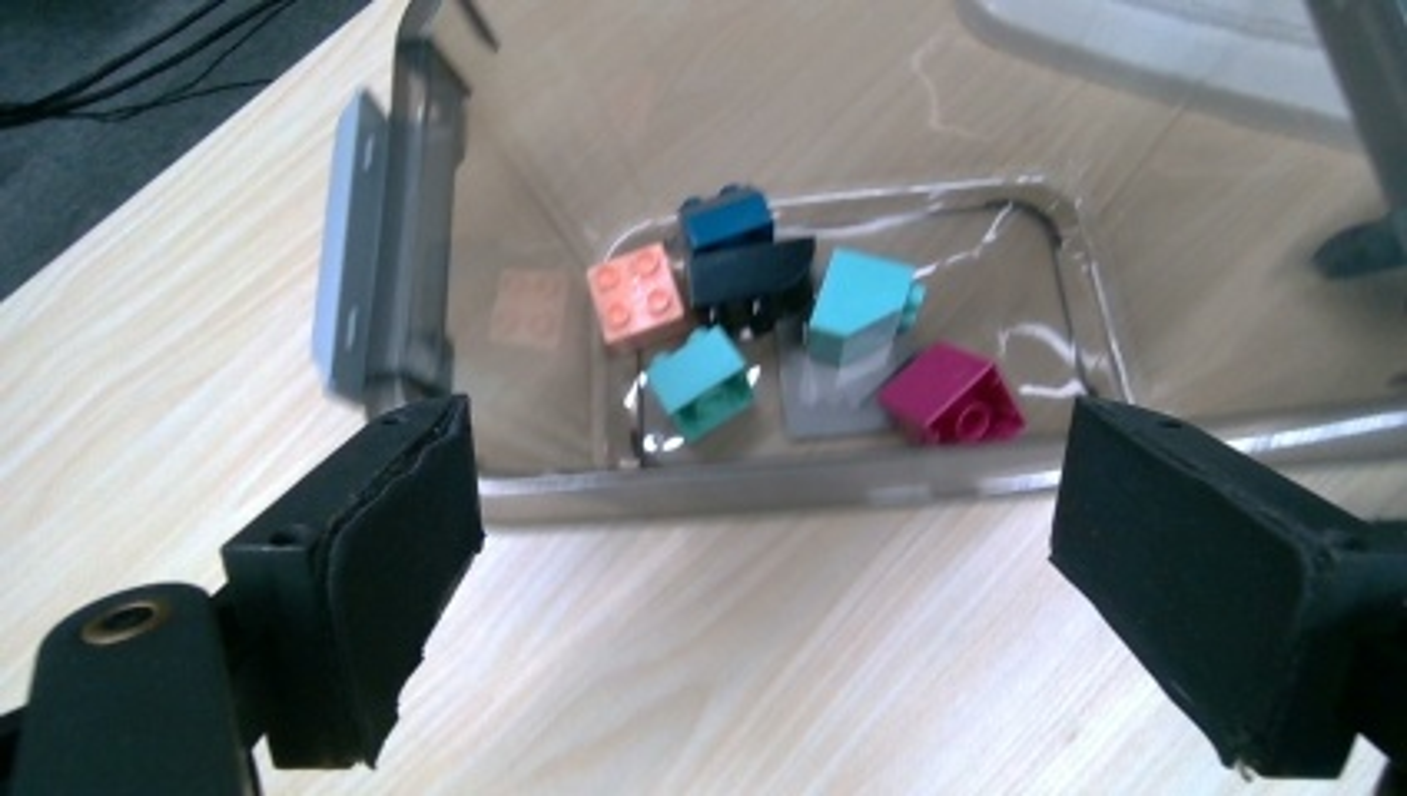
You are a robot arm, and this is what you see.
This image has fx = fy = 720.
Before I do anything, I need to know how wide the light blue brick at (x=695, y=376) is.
1.3 inches
